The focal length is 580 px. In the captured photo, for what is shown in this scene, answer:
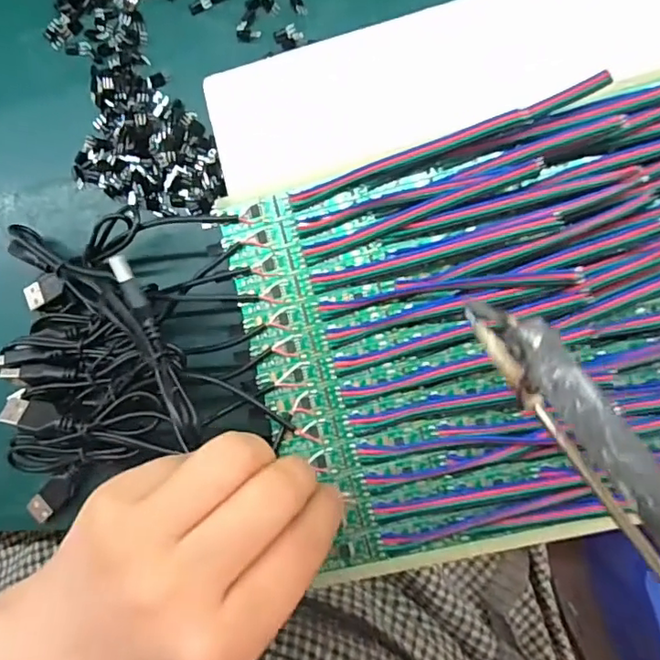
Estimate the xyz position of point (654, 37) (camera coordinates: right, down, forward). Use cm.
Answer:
(12.7, -11.9, 24.0)

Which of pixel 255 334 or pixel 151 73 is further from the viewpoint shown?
pixel 151 73

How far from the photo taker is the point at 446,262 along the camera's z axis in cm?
24.4

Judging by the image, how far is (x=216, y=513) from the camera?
178 millimetres

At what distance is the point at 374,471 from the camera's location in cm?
24.7

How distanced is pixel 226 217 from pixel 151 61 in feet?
0.350

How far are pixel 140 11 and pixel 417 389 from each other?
0.237 meters

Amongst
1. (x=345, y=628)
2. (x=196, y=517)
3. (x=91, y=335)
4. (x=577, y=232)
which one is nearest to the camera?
(x=196, y=517)

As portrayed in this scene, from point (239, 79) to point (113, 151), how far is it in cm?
8.0

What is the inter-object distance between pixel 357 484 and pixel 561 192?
142 millimetres

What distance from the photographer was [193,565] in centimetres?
16.9

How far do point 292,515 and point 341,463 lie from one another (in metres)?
0.059

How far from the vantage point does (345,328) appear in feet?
0.807

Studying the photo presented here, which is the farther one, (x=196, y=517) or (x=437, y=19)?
(x=437, y=19)

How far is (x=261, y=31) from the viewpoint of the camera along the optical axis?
0.914ft

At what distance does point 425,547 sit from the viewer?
24.6 centimetres

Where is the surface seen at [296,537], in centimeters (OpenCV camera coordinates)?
(-1.3, 6.4, 19.0)

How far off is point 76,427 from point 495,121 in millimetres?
217

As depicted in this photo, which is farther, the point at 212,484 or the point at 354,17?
the point at 354,17

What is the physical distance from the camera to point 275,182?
0.246 metres

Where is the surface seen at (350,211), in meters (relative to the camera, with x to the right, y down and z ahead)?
(0.007, -0.052, 0.245)

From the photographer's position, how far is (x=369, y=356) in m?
0.246

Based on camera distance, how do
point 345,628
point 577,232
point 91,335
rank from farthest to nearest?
point 345,628 > point 91,335 > point 577,232
